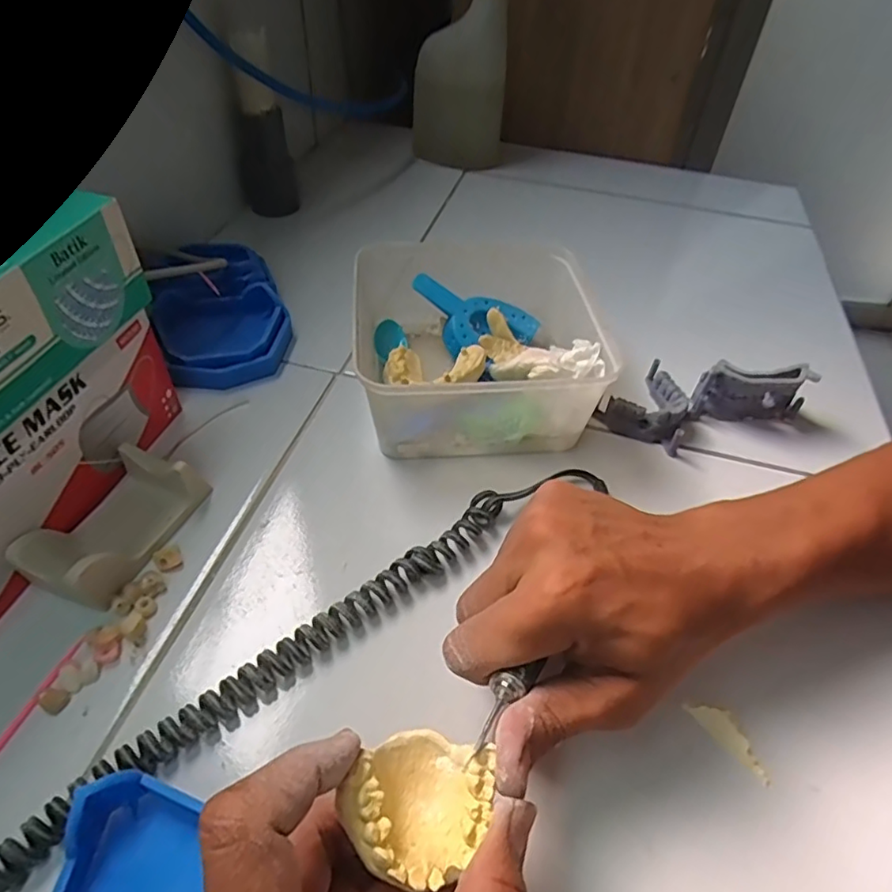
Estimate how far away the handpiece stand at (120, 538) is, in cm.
31.4
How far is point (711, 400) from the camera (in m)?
0.397
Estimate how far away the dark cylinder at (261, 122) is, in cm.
53.8
